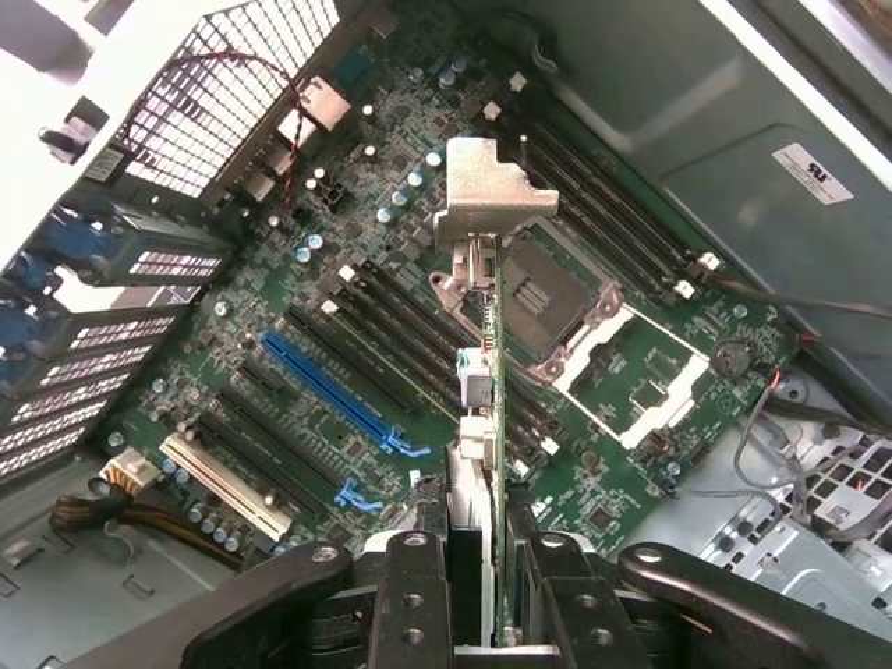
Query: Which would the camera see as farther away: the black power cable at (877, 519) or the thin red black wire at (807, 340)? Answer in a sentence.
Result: The thin red black wire is further.
